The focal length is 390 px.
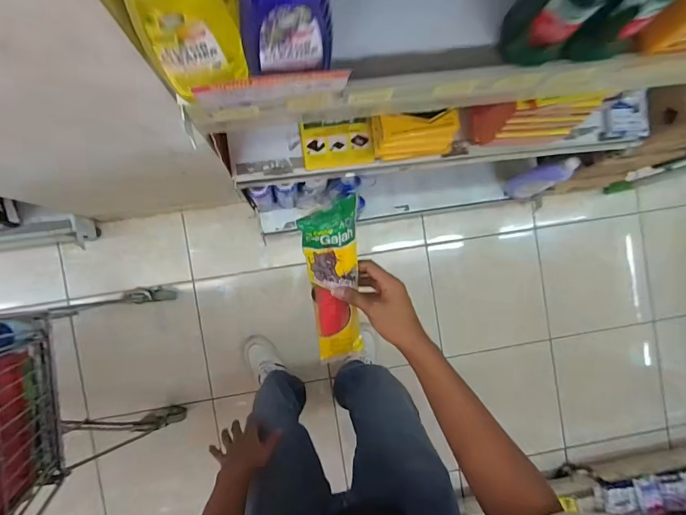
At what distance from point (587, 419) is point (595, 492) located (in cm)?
22.3

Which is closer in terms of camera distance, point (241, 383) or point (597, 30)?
point (597, 30)

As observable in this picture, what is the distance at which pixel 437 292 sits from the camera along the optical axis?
135.0 cm

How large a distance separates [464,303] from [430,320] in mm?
136

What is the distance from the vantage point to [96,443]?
126.8 centimetres

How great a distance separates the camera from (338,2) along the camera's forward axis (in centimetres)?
55.8

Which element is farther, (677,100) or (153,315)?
(153,315)

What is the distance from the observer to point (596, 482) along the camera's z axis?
1.209m

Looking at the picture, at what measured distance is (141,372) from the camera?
4.027ft

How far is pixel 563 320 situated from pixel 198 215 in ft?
5.624

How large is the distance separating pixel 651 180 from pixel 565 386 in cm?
73.5

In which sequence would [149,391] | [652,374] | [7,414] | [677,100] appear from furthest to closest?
[652,374], [149,391], [677,100], [7,414]

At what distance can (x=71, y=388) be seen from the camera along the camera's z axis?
3.828ft

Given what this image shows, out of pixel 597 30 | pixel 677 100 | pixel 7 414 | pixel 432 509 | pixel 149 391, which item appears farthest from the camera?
pixel 149 391

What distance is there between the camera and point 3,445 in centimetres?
61.5

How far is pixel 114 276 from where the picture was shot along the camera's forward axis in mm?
1223

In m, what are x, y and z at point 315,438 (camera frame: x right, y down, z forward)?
(-0.088, 0.582, 1.226)

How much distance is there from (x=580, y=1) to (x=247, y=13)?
0.308 m

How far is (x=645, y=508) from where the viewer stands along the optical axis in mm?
1170

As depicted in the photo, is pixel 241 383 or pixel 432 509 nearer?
pixel 432 509

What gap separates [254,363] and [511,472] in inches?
37.09

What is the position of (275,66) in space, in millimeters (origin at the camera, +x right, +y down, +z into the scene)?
(-66, -184, 392)

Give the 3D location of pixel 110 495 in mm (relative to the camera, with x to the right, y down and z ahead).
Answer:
(-780, 800, 1260)
